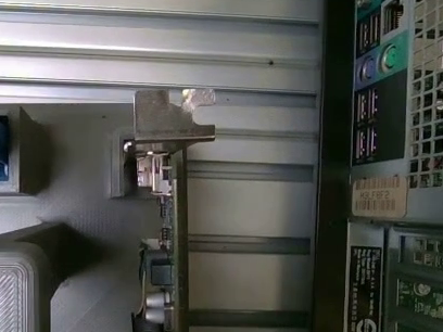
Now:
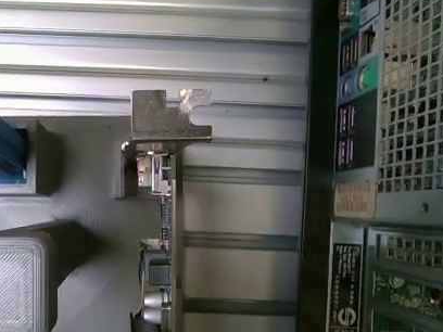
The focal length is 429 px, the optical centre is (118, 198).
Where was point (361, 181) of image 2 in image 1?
[387, 176]
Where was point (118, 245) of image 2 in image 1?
[115, 249]
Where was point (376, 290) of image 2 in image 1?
[399, 298]
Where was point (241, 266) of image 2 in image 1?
[248, 271]
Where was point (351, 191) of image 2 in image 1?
[373, 187]
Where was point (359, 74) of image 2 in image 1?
[382, 54]
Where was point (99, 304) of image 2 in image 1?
[90, 317]
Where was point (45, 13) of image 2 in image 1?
out of view
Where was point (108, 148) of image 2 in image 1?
[102, 140]
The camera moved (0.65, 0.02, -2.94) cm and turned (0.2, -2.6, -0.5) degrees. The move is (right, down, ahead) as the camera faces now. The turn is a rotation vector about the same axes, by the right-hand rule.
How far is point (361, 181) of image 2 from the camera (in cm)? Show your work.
Same point in image 1: (387, 176)
Lens distortion: small
With the camera's turn undone = (387, 176) rotated by (-0.2, 2.6, 0.5) degrees = (415, 179)
Disparity in x = 415 - 361 = 54 px
Pixels from centre = 415 - 118 = 297 px
Depth = (focal length · move right - pixels from centre · move ahead) / disparity = (429 · 0.65 - 297 · (-2.94)) / 54 = (278.85 - (-873.18)) / 54 = 1152.03 / 54 = 21.3 cm
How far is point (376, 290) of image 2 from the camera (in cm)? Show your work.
Same point in image 1: (399, 298)
Lens distortion: small
With the camera's turn undone = (399, 298) rotated by (-0.2, 2.6, 0.5) degrees = (427, 305)
Disparity in x = 427 - 376 = 51 px
Pixels from centre = 427 - 118 = 309 px
Depth = (focal length · move right - pixels from centre · move ahead) / disparity = (429 · 0.65 - 309 · (-2.94)) / 51 = (278.85 - (-908.46)) / 51 = 1187.31 / 51 = 23.3 cm
